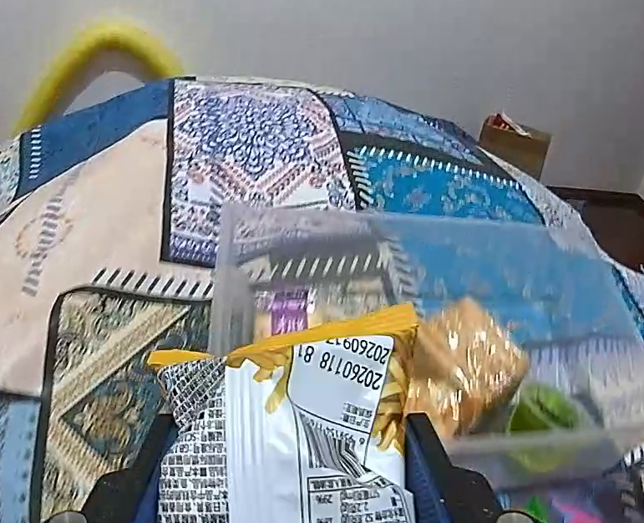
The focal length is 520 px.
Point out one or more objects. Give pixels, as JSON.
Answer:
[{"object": "clear plastic bin", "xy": [536, 425]}]

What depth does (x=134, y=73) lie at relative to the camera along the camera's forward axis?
3.803ft

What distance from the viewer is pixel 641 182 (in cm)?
196.9

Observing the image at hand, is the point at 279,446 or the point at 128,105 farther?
the point at 128,105

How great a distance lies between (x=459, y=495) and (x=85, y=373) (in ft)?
0.906

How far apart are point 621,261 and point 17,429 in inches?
77.10

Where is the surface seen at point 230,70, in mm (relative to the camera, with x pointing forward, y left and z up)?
(1253, 230, 497)

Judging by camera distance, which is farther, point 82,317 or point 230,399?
point 82,317

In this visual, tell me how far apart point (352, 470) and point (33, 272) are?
327 mm

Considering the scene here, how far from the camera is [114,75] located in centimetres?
114.7

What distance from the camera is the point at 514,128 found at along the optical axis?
1275 millimetres

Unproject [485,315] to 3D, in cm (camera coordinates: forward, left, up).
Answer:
(25.3, -8.4, -2.7)

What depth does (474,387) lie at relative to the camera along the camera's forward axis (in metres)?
0.229

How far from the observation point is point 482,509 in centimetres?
7.9

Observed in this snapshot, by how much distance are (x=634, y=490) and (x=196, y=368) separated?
30.5cm

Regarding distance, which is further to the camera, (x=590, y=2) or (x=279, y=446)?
(x=590, y=2)

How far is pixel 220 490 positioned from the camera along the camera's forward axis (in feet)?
0.283

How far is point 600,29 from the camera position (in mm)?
1433
